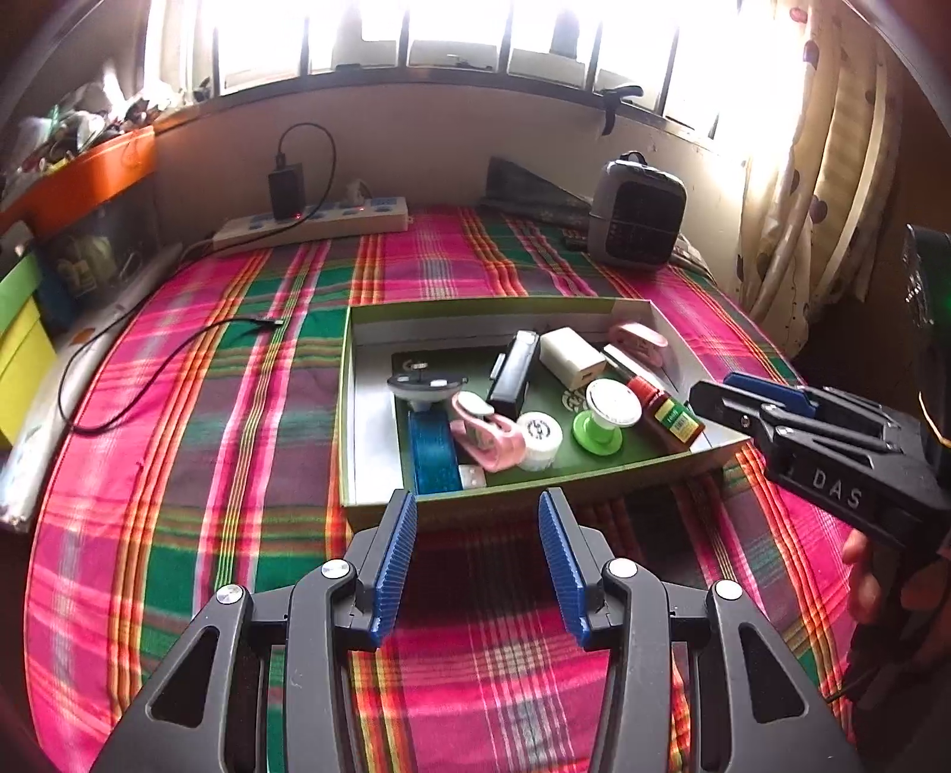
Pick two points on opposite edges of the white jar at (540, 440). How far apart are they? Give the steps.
Real size ≈ 3.2 cm
Endpoints: (540, 412), (541, 471)
Apparent size = √((541 - 540)² + (471 - 412)²) = 59 px
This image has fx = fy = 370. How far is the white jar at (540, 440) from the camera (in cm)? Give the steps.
Distance from the camera = focal length × real size / apparent size = 370 × 3.2 / 59 = 20.1 cm
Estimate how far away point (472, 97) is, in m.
0.377
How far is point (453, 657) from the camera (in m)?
0.131
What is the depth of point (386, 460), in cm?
19.2
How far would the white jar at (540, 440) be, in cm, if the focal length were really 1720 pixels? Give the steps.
Distance from the camera = focal length × real size / apparent size = 1720 × 3.2 / 59 = 93.3 cm
